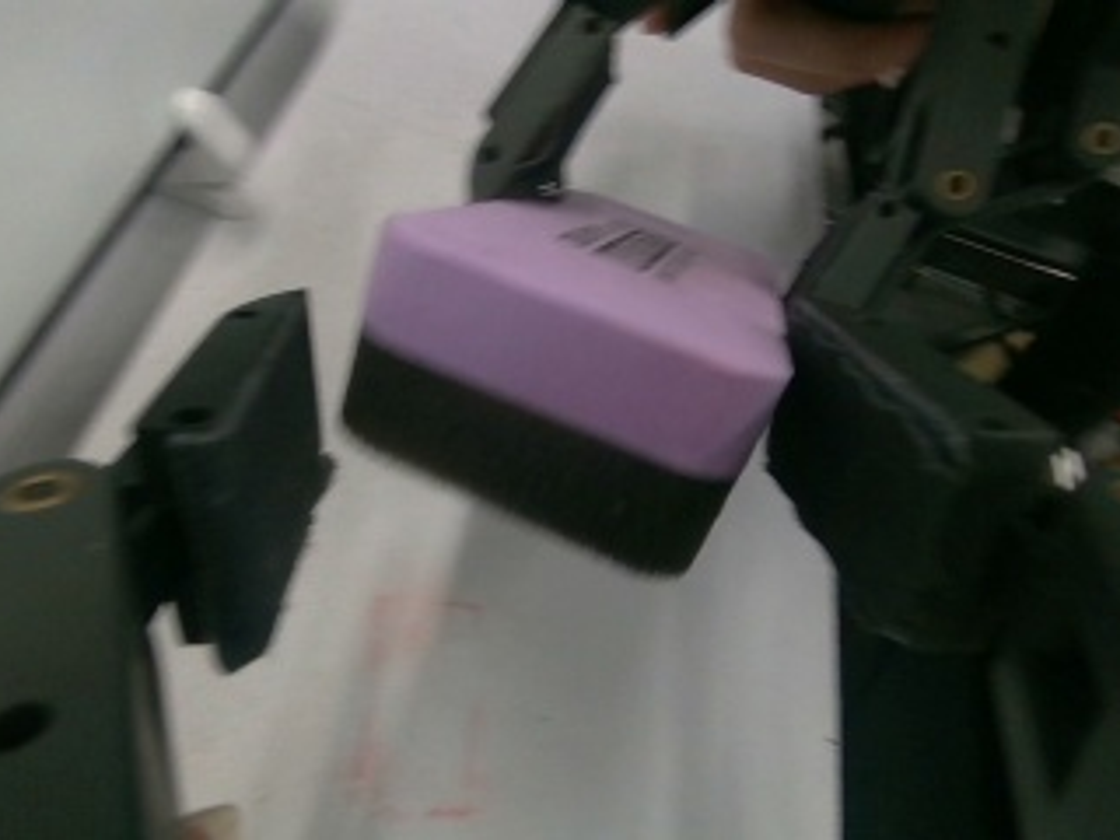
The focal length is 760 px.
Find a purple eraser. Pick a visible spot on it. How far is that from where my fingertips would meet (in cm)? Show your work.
Where the fingertips would meet: pixel (534, 387), depth ~ 10.8 cm
Purple eraser: pixel (600, 316), depth ~ 9.6 cm
Forward = object depth - fingertip depth = 9.6 - 10.8 = -1.2 cm
Right of the fingertips ~ 0.8 cm
Down from the fingertips ~ -0.8 cm
Distance = sqrt(forward**2 + right**2 + down**2) = sqrt((-1.2)**2 + 0.8**2 + (-0.8)**2) = 1.6 cm
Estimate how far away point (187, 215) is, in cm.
20.9
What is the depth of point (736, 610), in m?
0.192
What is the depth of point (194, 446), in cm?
7.6
